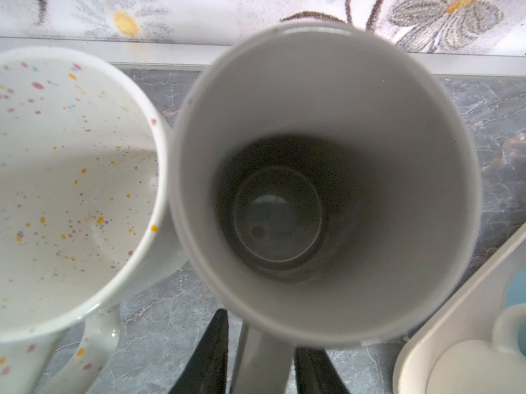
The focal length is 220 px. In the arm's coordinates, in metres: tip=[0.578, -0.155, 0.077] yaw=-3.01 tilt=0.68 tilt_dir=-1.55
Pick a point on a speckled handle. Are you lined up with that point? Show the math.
Speckled handle: at (10, 375)
Spot straight below the gripper: (252, 290)
Offset right in the image ≈ -0.082 m
Offset up in the image ≈ -0.007 m
Image right, in the arm's axes = (cos(yaw), sin(yaw)) = (cos(-3.01), sin(-3.01)) = (-0.991, -0.131)
Image up, in the arm's axes = (-sin(yaw), cos(yaw)) = (0.131, -0.991)
Move = offset right × image right + offset up × image up = -0.082 × (-0.991, -0.131) + (-0.007) × (0.131, -0.991) = (0.080, 0.018) m
Goal = tip + move = (0.578, -0.155) + (0.080, 0.018) = (0.658, -0.137) m
Length of the move = √(0.080² + 0.018²) = 0.082 m
Lined up (within 0.02 m)? 0.082 ≥ 0.02, so no
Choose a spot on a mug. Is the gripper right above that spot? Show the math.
Mug: at (30, 238)
Spot straight below the gripper: (252, 290)
Offset right in the image ≈ -0.109 m
Offset up in the image ≈ 0.034 m
Image right, in the arm's axes = (cos(yaw), sin(yaw)) = (cos(-3.01), sin(-3.01)) = (-0.991, -0.131)
Image up, in the arm's axes = (-sin(yaw), cos(yaw)) = (0.131, -0.991)
Move = offset right × image right + offset up × image up = -0.109 × (-0.991, -0.131) + 0.034 × (0.131, -0.991) = (0.112, -0.019) m
Goal = tip + move = (0.578, -0.155) + (0.112, -0.019) = (0.690, -0.174) m
Length of the move = √(0.112² + (-0.019)²) = 0.114 m
Lined up (within 0.02 m)? 0.114 ≥ 0.02, so no
